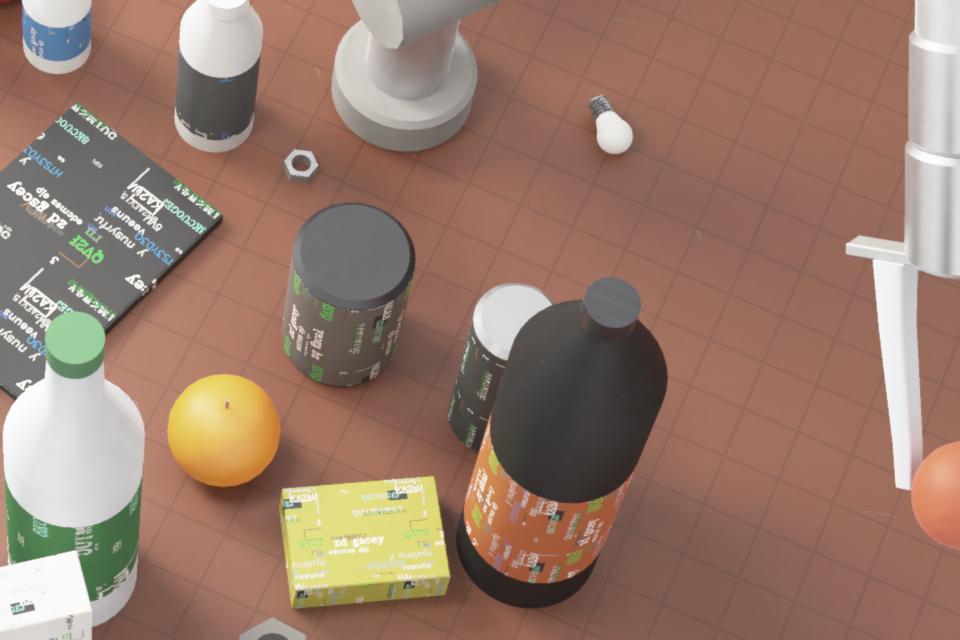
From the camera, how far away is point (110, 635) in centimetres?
168.2

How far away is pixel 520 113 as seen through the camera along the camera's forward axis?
1893 mm

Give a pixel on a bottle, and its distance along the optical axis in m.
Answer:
(561, 446), 1.530 m

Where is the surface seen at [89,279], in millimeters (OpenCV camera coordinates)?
(-245, -25, 1781)

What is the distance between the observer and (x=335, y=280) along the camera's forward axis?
66.50 inches

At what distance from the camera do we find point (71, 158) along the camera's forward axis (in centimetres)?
182.1

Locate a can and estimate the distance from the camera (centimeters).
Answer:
[347,293], 168.6 centimeters

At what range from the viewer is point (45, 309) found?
1.767 metres

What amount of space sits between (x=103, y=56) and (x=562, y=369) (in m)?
0.511

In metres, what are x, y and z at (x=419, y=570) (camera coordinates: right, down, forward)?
(-0.036, 0.150, 1.695)

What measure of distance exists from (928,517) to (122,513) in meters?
0.442

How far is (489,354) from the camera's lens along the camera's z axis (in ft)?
5.447

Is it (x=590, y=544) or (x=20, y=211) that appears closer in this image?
(x=590, y=544)

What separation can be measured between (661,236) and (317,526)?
32.4 cm

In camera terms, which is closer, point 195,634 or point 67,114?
point 195,634

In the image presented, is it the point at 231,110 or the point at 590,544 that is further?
the point at 231,110

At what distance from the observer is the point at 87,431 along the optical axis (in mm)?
1491

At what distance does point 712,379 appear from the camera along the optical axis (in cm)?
181.7

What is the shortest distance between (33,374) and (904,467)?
0.570 meters
